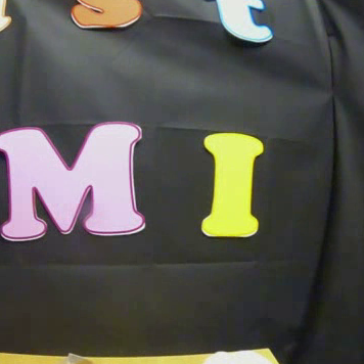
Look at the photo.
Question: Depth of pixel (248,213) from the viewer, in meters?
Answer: 0.90 m.

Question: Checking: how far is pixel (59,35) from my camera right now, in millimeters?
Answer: 789 mm.

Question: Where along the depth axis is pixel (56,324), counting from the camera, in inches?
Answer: 30 in.

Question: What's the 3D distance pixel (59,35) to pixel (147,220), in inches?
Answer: 24 in.

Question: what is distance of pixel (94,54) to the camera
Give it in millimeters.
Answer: 812 mm.

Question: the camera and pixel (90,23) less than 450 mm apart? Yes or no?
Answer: No.

